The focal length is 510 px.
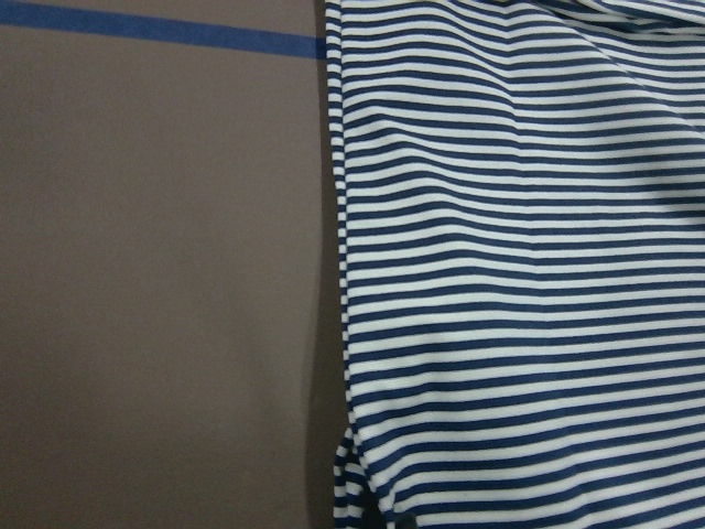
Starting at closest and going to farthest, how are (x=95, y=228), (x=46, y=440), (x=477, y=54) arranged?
(x=46, y=440) < (x=95, y=228) < (x=477, y=54)

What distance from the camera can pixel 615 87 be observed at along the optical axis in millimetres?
237

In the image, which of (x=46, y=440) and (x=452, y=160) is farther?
(x=452, y=160)

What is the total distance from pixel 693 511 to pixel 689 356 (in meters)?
0.061

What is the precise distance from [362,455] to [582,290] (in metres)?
0.116

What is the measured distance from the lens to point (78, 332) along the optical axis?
6.94 inches

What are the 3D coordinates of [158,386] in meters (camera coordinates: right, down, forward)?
(-0.067, 0.041, 0.177)

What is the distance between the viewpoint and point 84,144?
0.194m

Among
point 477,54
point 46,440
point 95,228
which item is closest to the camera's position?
point 46,440

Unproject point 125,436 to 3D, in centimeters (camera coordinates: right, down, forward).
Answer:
(-7.6, 5.7, 17.1)

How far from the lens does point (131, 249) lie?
0.614 ft

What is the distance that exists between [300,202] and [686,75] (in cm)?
21.7

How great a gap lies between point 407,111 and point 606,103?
0.317 ft

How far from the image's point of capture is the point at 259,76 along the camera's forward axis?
8.50 inches

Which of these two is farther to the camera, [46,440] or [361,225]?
[361,225]

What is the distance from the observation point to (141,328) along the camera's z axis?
0.180 m

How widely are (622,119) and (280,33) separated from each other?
0.161 metres

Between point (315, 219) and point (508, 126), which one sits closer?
point (315, 219)

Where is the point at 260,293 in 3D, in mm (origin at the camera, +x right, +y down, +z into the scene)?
(-35, 10, 192)

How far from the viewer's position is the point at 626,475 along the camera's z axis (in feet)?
0.644

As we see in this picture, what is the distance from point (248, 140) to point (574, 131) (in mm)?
150

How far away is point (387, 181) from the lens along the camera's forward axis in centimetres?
21.0

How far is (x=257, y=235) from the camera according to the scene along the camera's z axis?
19.8 cm
